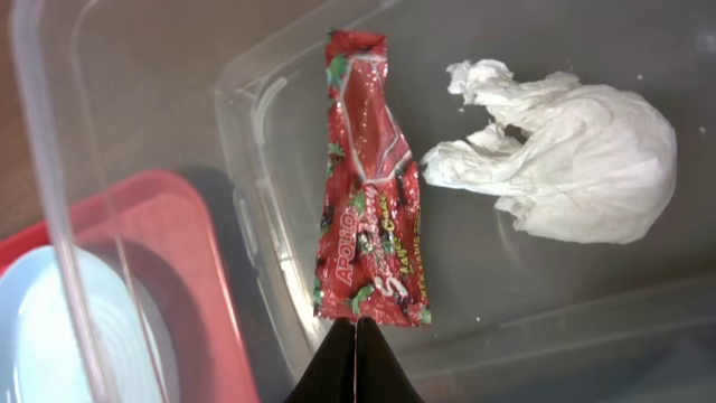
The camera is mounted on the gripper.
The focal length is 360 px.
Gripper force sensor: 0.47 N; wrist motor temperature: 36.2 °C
What's farther from the viewpoint: point (644, 369) or point (195, 72)? Answer: point (195, 72)
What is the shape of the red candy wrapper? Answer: The wrapper is a long, narrow strip.
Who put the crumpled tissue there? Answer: The photo can't show who put the tissue there.
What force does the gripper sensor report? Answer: 0.47 N
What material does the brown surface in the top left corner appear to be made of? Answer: Wood
